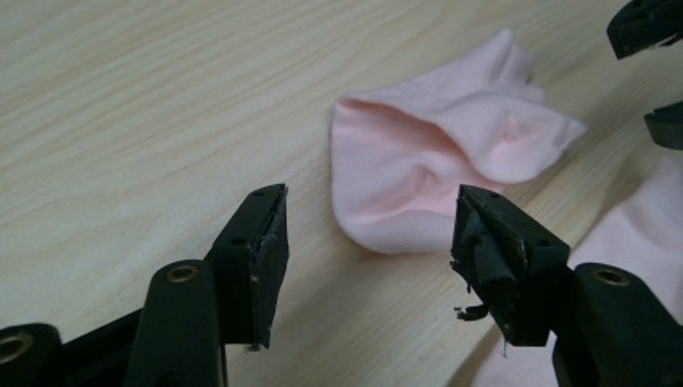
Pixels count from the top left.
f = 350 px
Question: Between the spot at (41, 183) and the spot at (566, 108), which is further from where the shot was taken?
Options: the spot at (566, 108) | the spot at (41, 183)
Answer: the spot at (566, 108)

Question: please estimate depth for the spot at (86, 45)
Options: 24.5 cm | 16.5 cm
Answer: 16.5 cm

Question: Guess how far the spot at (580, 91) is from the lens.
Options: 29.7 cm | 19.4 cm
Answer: 19.4 cm

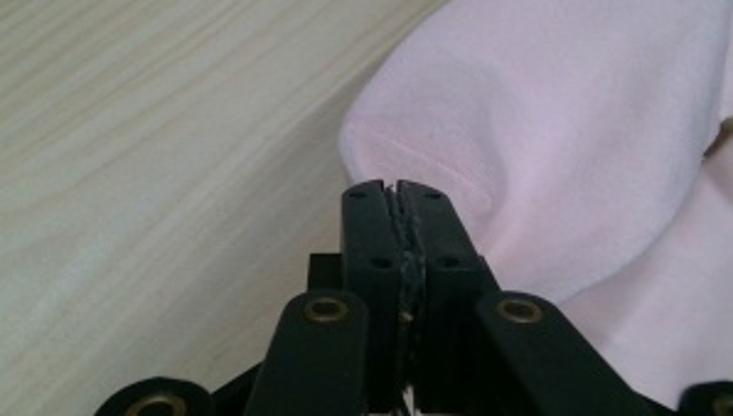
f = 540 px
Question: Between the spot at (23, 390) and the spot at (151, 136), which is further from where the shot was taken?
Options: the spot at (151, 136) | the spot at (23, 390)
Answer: the spot at (151, 136)

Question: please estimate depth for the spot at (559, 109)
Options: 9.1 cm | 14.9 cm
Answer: 14.9 cm

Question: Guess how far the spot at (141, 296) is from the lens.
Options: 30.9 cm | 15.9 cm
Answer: 15.9 cm

